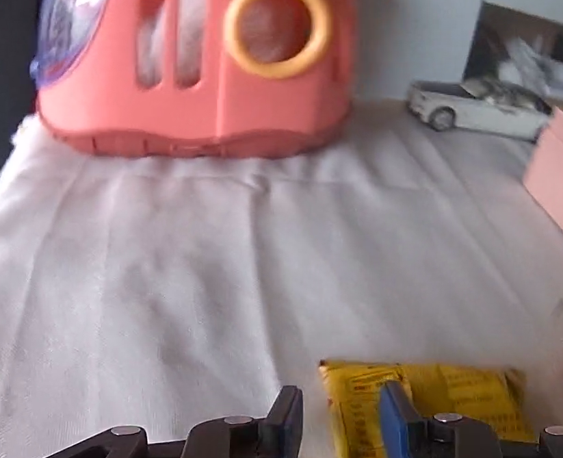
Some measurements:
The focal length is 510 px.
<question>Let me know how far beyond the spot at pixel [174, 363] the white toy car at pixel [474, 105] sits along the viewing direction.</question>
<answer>0.222 metres</answer>
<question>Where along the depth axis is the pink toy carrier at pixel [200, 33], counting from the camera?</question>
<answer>0.270 metres</answer>
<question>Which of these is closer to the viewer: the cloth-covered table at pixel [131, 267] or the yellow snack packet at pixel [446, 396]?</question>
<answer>the yellow snack packet</answer>
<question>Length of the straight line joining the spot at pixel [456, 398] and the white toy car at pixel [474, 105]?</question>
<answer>0.310 metres</answer>
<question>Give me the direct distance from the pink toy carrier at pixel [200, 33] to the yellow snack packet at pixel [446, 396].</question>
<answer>0.222 metres</answer>
